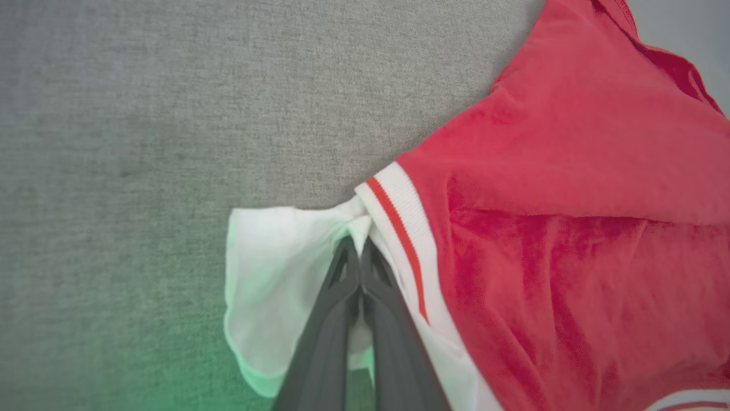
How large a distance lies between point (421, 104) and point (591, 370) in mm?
150

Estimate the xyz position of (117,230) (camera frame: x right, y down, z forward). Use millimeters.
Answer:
(-82, 11, 91)

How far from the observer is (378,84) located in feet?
0.439

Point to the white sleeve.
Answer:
[268,268]

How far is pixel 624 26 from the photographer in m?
0.223

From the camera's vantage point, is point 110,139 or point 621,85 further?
point 621,85

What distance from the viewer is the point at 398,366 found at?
5.7 centimetres

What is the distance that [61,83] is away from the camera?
93 millimetres

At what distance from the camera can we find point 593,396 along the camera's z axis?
124 mm

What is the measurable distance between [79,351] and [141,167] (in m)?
0.060

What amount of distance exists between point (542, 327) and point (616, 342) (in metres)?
0.056

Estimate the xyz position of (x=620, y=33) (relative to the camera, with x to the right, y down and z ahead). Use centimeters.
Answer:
(21.7, -13.9, 22.3)

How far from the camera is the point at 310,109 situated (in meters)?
0.120

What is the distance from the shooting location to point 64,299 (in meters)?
0.082

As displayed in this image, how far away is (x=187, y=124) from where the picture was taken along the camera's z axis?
10.5cm

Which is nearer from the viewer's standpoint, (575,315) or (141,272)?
(141,272)

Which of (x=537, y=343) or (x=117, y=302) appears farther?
(x=537, y=343)

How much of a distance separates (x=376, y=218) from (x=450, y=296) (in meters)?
0.047
